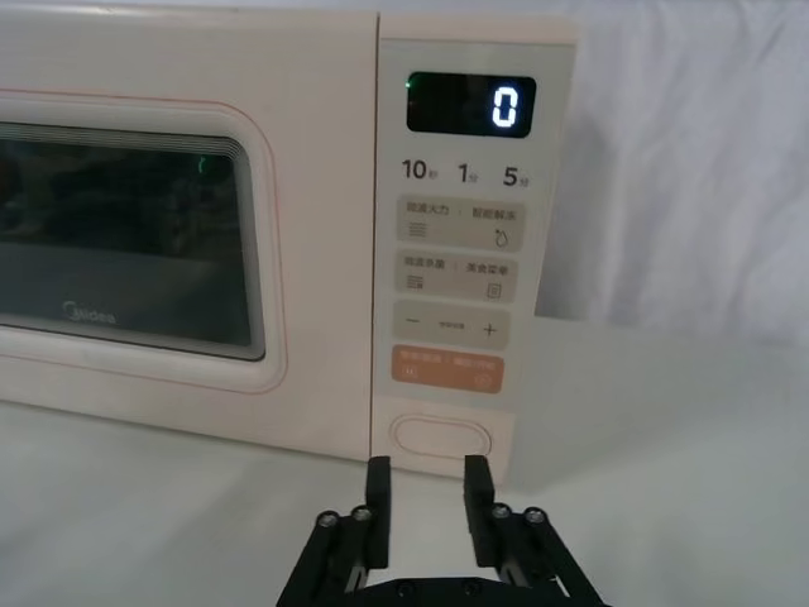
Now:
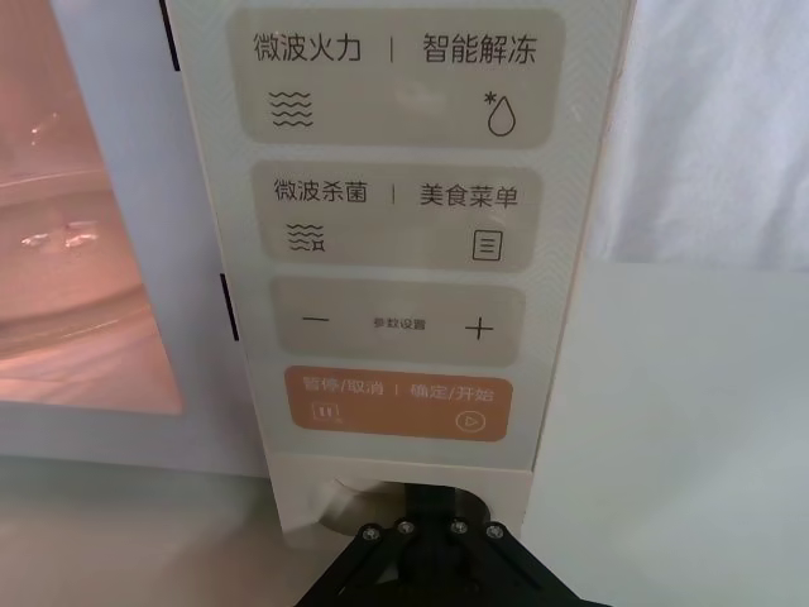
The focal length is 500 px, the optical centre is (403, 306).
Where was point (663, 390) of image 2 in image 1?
[618, 408]
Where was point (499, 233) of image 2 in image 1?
[500, 285]
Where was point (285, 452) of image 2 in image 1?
[383, 395]
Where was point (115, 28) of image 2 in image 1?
[352, 195]
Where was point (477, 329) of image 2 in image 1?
[488, 330]
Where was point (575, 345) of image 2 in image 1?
[561, 376]
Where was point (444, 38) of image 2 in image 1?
[480, 209]
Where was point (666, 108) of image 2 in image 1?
[644, 213]
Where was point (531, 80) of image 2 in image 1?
[513, 226]
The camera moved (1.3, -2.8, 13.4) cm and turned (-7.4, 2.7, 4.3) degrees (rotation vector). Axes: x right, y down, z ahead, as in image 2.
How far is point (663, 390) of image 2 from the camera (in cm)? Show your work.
Same point in image 1: (618, 408)
Lens distortion: small
With the camera's turn undone = (618, 408) rotated by (7.4, -2.7, -4.3) degrees = (592, 326)
Disparity in x = 592 − 663 = -71 px
Pixels from centre = 592 − 403 = 189 px
Depth = (focal length × move right − pixels from centre × move ahead) / disparity = (500 × 1.3 − 189 × 13.4) / (-71) = (650 − 2532.6) / (-71) = -1882.6 / (-71) = 26.5 cm
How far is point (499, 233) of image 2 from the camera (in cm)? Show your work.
Same point in image 1: (500, 285)
Lens distortion: small
With the camera's turn undone = (500, 285) rotated by (7.4, -2.7, -4.3) degrees = (473, 214)
Disparity in x = 473 − 499 = -26 px
Pixels from centre = 473 − 403 = 70 px
Depth = (focal length × move right − pixels from centre × move ahead) / disparity = (500 × 1.3 − 70 × 13.4) / (-26) = (650 − 938) / (-26) = -288 / (-26) = 11.1 cm
